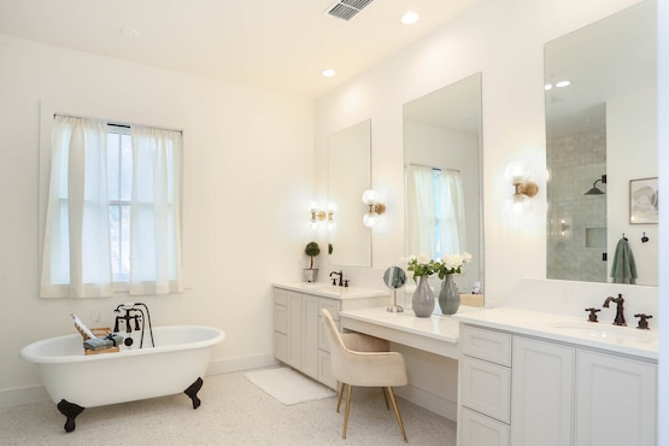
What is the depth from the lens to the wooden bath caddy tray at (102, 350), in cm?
302.7
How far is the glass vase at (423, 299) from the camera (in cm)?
309.8
